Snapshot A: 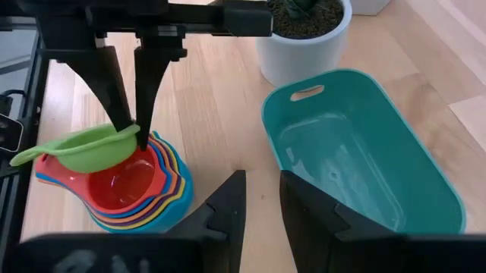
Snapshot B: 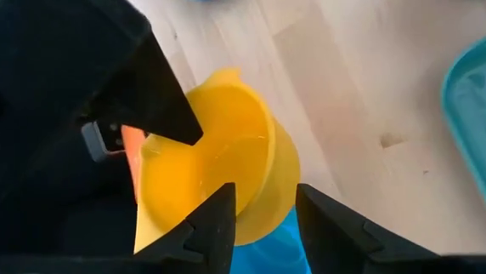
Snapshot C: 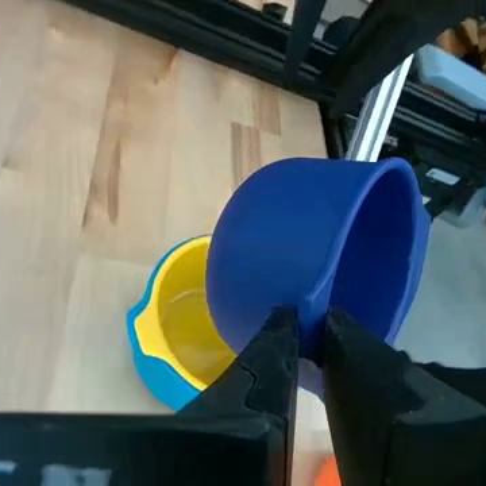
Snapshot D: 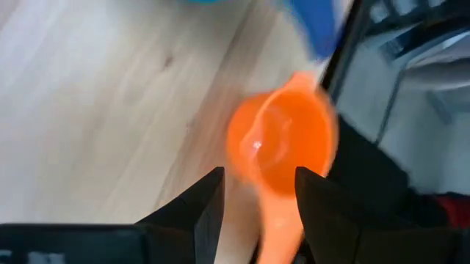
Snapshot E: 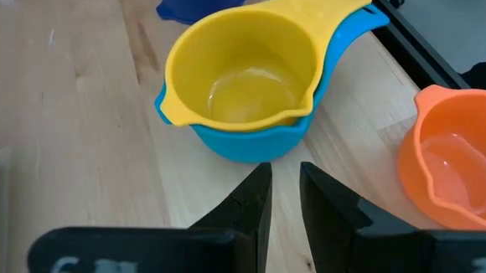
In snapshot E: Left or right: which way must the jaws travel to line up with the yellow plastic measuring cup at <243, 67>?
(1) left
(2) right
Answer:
1
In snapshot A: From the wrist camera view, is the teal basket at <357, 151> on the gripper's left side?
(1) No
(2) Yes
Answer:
1
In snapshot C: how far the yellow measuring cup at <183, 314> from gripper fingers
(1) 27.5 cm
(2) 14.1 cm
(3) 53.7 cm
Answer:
2
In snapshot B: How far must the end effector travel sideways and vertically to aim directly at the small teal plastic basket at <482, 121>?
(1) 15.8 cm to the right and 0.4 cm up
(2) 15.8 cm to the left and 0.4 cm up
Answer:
1
